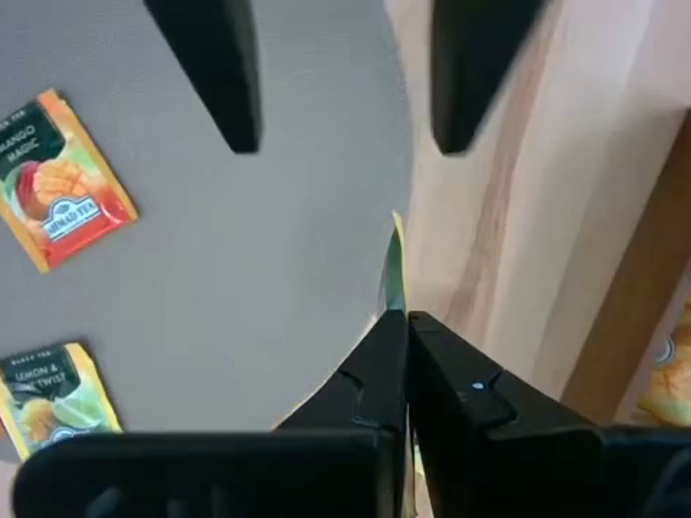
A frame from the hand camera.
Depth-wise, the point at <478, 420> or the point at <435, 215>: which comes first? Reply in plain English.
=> The nearer one is the point at <478, 420>.
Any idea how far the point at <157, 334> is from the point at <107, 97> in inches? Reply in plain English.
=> Estimated: 5.1 inches.
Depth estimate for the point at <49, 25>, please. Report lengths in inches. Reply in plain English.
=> Somewhere near 9.4 inches.
